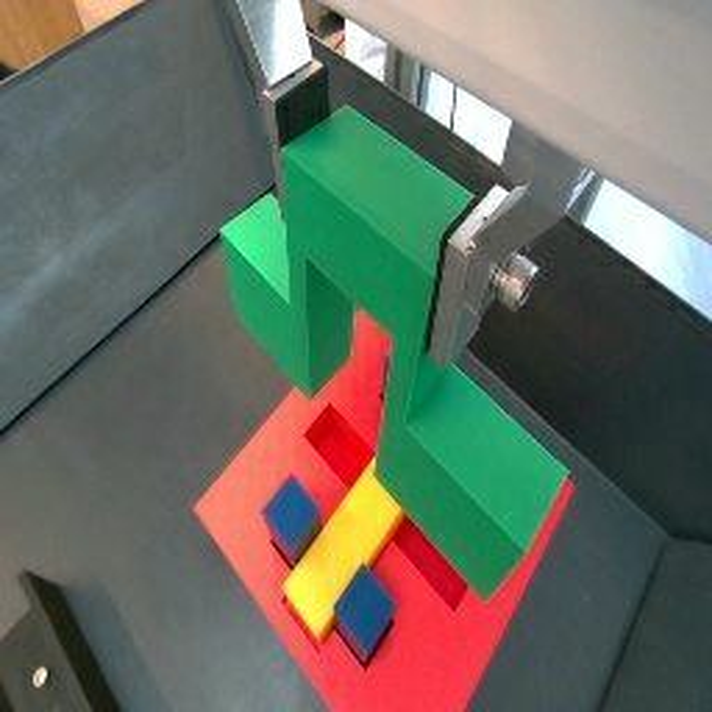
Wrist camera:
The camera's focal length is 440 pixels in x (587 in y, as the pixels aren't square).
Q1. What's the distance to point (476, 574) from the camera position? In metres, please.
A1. 0.165 meters from the camera.

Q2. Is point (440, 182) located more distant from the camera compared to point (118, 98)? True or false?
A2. False

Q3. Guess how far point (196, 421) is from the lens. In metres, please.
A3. 0.452 meters or so.

